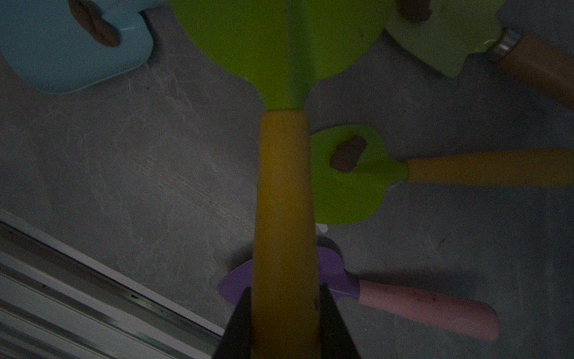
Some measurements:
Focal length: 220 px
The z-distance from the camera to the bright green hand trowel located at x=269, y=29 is 0.071 m.
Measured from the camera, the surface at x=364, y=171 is 0.171 m away.
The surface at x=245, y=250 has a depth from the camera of 0.187 m.
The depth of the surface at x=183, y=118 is 0.163 m.
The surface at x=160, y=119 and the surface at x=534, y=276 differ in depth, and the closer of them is the surface at x=160, y=119.
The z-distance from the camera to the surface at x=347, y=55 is 0.075 m.
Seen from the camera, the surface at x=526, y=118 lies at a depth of 0.174 m.
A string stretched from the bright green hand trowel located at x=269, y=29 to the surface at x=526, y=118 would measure 0.221 m.
